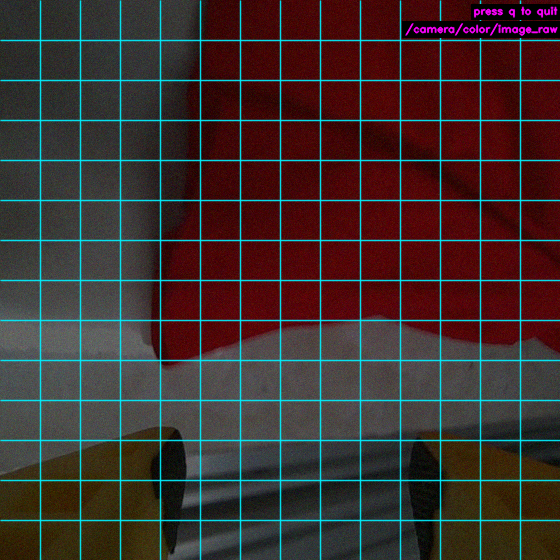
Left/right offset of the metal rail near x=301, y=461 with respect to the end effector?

Right by 3mm

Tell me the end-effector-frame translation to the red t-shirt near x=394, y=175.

Right by 39mm, up by 30mm and forward by 116mm

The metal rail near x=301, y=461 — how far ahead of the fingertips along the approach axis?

101mm

